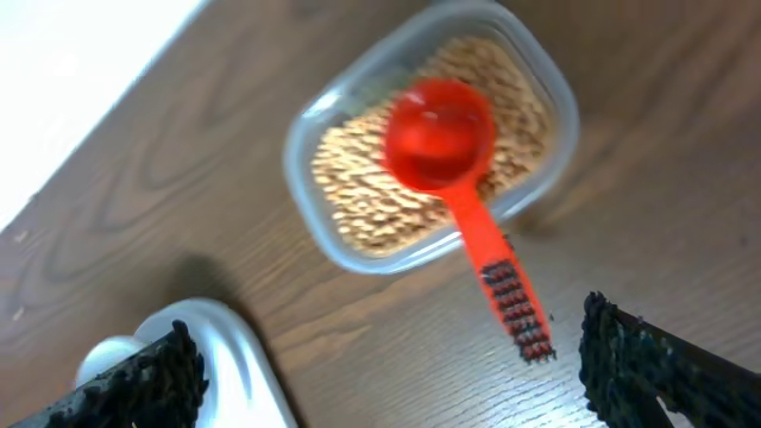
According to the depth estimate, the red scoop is 0.21 m from the camera.
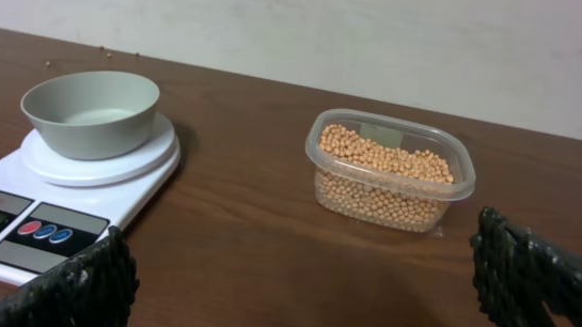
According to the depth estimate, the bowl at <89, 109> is 0.38 m from the camera.
